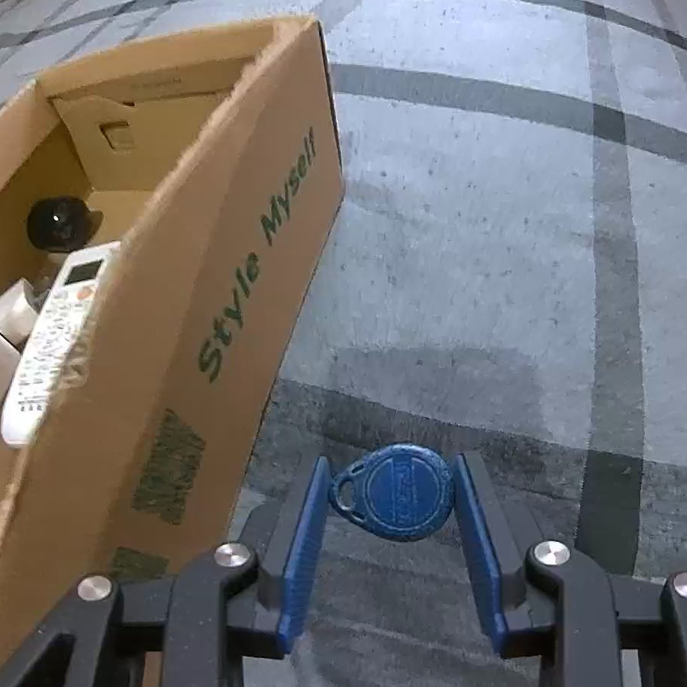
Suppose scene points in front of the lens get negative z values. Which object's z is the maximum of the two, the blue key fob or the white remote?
the blue key fob
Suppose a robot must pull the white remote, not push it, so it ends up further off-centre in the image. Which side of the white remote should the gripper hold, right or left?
left
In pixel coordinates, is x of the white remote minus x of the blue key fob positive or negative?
negative
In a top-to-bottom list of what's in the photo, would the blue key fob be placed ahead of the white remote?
no
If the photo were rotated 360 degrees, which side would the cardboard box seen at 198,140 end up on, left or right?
left
